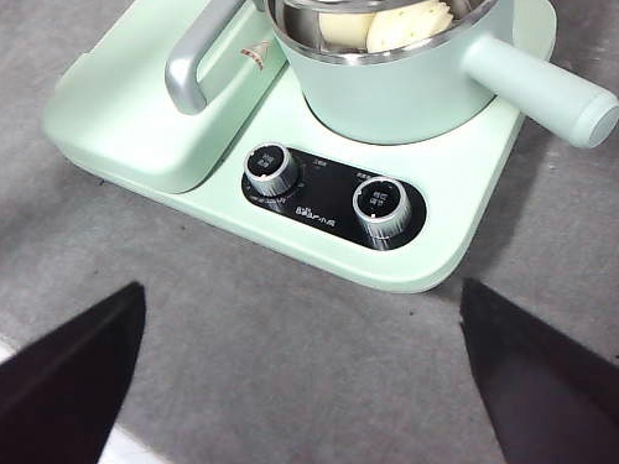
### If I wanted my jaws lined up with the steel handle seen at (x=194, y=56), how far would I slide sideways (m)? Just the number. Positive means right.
-0.07

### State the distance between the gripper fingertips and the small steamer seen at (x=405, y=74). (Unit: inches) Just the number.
9

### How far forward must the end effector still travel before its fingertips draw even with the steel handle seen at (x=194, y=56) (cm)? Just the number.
28

